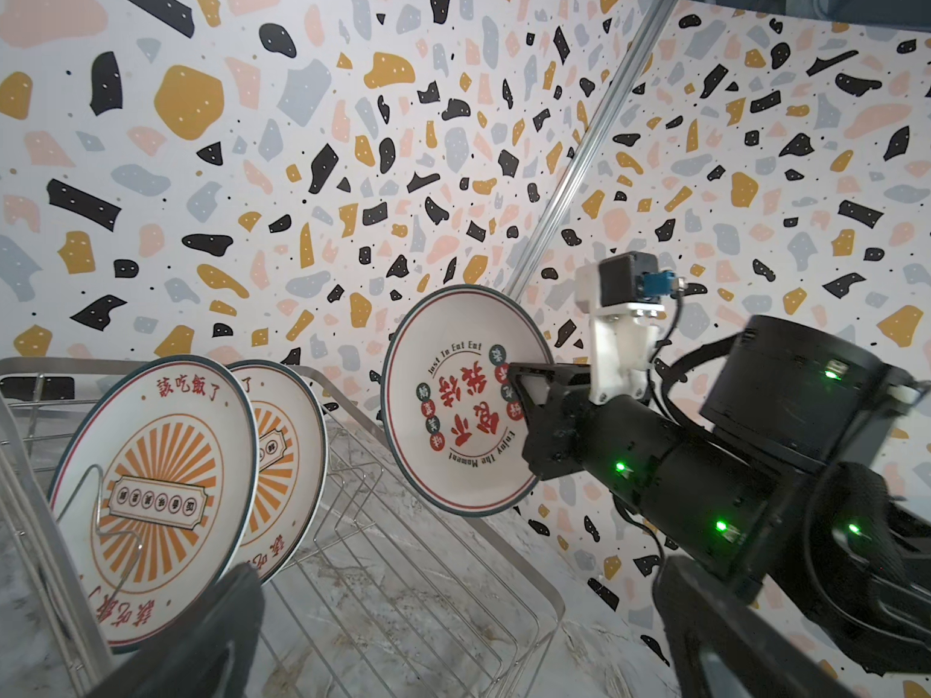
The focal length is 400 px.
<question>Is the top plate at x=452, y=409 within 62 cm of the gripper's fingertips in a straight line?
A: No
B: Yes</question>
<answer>B</answer>
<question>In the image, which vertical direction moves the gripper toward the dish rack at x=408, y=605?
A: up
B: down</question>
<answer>B</answer>
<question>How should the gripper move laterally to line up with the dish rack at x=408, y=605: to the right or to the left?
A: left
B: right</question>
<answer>A</answer>
